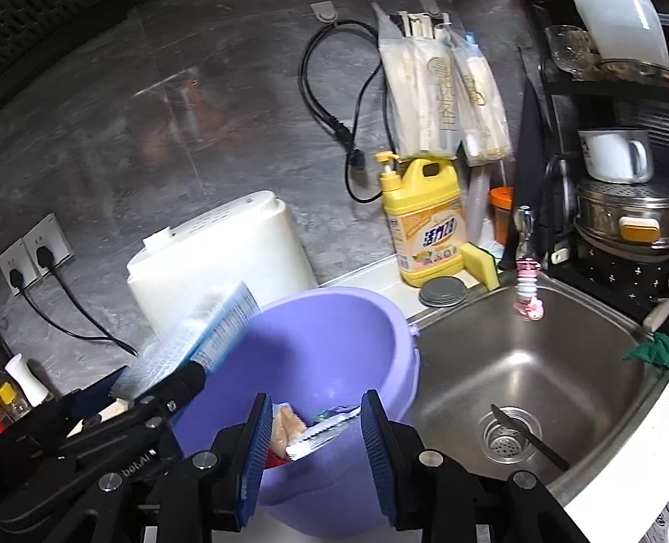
Is point (583, 291) further back in the scene than the purple plastic basin near (345, 334)?
yes

How far off is the steel sink near (524, 376) from whoever took this picture?
490mm

From the camera, how far is the yellow detergent bottle near (424, 224)?
521mm

Who's closer to the camera, point (327, 60) or point (494, 180)?
point (327, 60)

Need depth of point (300, 297) from the camera.
295mm

